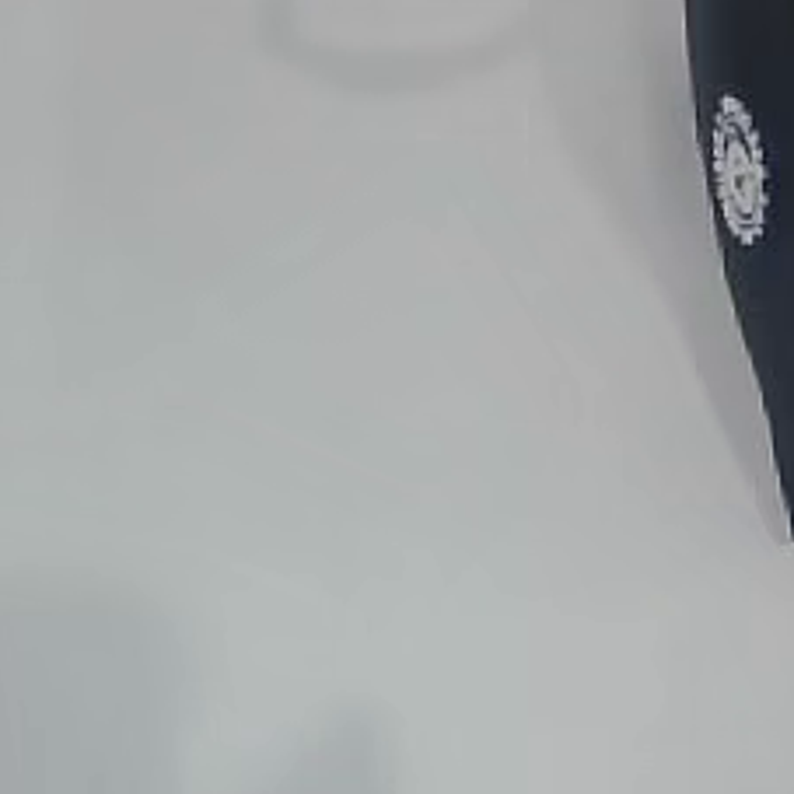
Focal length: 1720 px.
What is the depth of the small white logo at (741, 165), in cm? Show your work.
Actual span ≈ 3.4 cm
Opposite edges: (741, 99), (741, 243)
Span in pixels = 243 − 99 = 144 px
Depth = focal length × actual span ÷ span in pixels = 1720 × 3.4 ÷ 144 = 40.6 cm
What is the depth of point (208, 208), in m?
0.497
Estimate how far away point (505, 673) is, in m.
0.397
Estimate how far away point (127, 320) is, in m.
0.471
